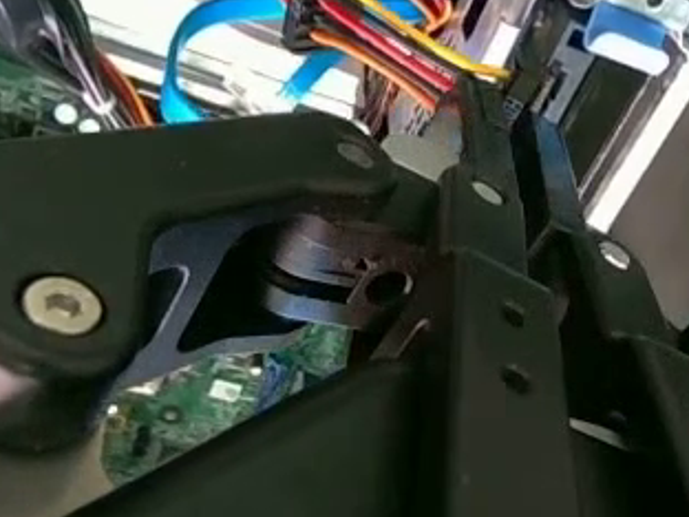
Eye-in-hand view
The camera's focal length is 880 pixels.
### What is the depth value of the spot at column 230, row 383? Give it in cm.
Around 41.8 cm.

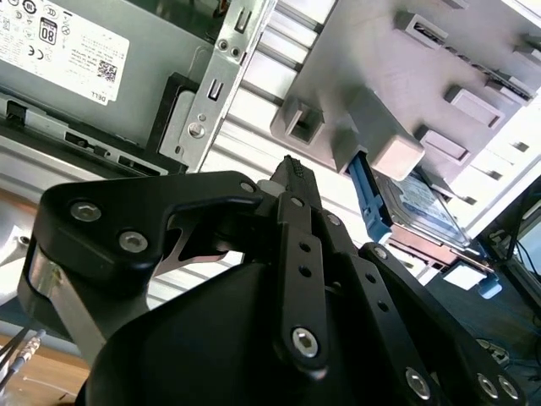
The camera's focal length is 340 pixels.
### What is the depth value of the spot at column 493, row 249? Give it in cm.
Around 111.7 cm.

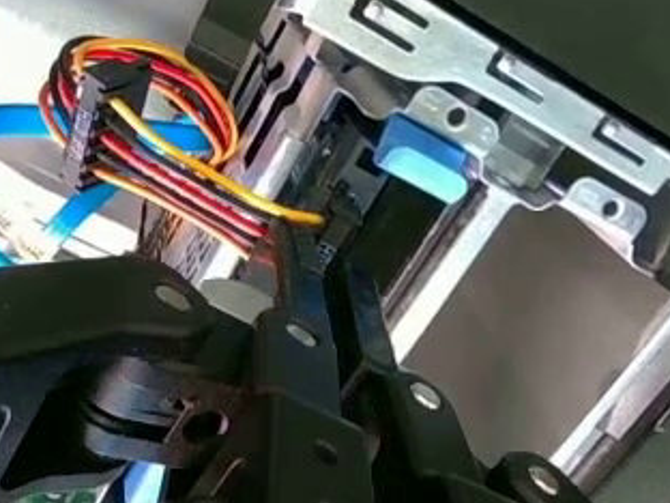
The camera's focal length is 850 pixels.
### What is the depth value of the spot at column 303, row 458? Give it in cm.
Around 9.2 cm.

